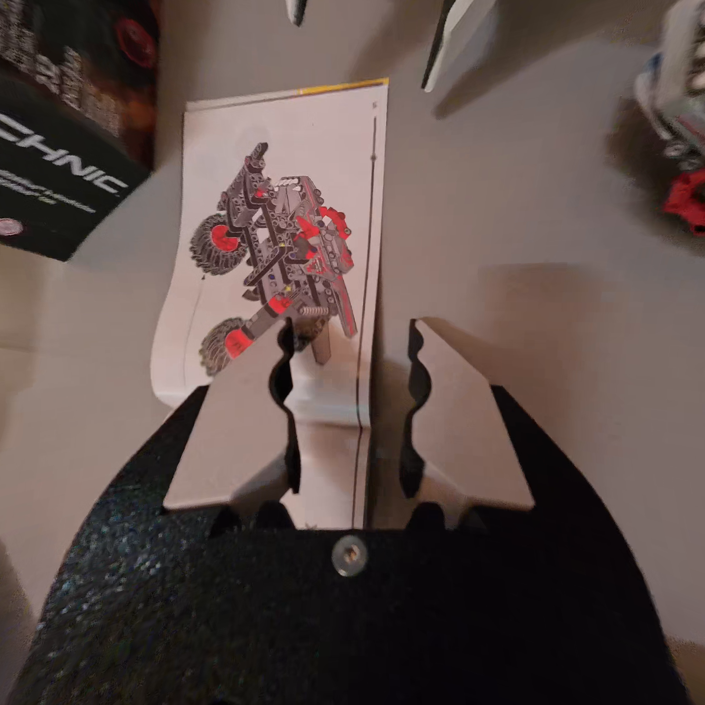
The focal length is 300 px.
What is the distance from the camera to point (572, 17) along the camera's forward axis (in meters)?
0.143

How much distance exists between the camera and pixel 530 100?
14.8 cm

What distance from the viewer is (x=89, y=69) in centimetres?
14.9

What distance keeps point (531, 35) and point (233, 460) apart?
0.758 ft

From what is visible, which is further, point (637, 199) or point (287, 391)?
point (637, 199)

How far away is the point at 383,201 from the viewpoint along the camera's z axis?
0.163 meters

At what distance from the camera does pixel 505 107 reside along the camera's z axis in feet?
0.493

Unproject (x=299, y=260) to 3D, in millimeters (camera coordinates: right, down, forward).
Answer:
(-30, -53, 169)

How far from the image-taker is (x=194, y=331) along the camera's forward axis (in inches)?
6.80

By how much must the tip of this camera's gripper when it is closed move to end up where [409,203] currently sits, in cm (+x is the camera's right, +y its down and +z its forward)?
(3.1, -6.6, 0.8)

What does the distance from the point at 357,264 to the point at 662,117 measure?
0.417ft

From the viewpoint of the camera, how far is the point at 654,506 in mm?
140

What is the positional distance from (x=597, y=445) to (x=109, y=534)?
188 millimetres

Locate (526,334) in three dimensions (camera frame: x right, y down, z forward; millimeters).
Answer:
(88, -9, 150)

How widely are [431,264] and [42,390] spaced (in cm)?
27.9

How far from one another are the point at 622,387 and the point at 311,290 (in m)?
0.163

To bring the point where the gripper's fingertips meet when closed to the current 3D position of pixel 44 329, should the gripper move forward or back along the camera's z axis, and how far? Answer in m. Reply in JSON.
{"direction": "forward", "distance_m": 0.057}

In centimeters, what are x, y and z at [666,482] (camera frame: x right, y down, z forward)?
(14.7, 6.1, 13.9)

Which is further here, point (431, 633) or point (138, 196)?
point (138, 196)

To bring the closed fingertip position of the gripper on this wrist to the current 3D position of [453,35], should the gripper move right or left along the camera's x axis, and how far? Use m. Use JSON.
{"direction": "right", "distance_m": 0.039}

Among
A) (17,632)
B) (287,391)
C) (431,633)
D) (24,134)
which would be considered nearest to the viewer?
(431,633)

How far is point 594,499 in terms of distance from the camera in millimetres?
63

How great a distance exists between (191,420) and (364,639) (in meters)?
0.063

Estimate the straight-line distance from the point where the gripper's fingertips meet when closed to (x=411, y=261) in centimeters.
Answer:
4.8

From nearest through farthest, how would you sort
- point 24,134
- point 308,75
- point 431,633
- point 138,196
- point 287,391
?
1. point 431,633
2. point 287,391
3. point 24,134
4. point 308,75
5. point 138,196

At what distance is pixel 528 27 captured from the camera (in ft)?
0.483

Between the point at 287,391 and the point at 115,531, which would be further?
the point at 287,391
